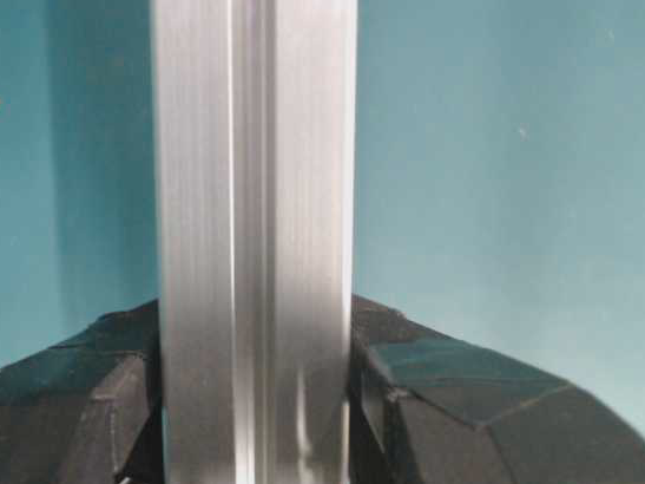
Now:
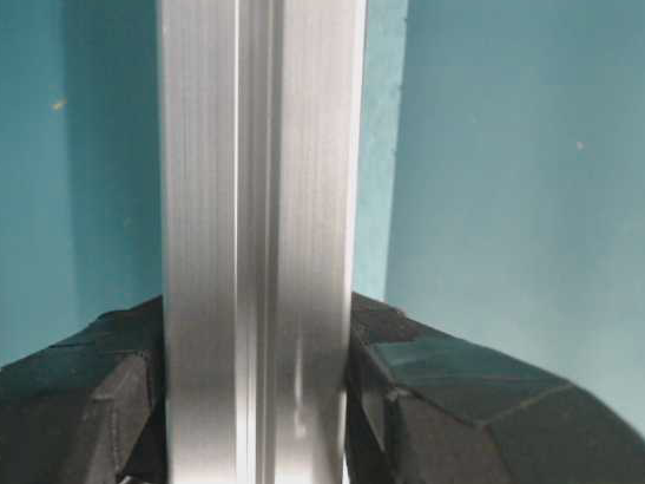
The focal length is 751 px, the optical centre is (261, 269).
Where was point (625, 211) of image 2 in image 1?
[568, 201]
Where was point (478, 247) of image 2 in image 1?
[427, 239]
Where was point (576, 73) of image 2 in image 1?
[513, 68]
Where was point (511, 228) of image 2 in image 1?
[458, 220]
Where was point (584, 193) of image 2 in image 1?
[527, 184]
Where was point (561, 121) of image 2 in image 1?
[502, 114]
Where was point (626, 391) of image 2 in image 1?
[581, 383]
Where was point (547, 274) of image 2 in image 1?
[496, 265]
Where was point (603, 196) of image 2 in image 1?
[546, 187]
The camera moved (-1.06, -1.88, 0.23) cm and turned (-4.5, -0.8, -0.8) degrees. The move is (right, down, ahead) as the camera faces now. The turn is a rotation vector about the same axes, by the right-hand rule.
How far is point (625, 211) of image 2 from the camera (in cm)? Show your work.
Same point in image 1: (568, 201)
Lens distortion: small
Corrected for the turn = (568, 201) rotated by (4.5, 0.8, 0.8) degrees = (585, 145)
Shift in y = 145 - 211 = -66 px
Pixels from centre = 145 - 269 = -124 px
Depth = (focal length × move down - pixels from centre × move ahead) / shift = (751 × (-1.88) - (-124) × 0.23) / (-66) = (-1411.88 - (-28.52)) / (-66) = -1383.36 / (-66) = 21.0 cm
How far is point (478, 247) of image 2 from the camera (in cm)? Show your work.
Same point in image 1: (427, 239)
Lens distortion: small
Corrected for the turn = (427, 239) rotated by (4.5, 0.8, 0.8) degrees = (440, 182)
Shift in y = 182 - 247 = -65 px
Pixels from centre = 182 - 269 = -87 px
Depth = (focal length × move down - pixels from centre × move ahead) / shift = (751 × (-1.88) - (-87) × 0.23) / (-65) = (-1411.88 - (-20.01)) / (-65) = -1391.87 / (-65) = 21.4 cm
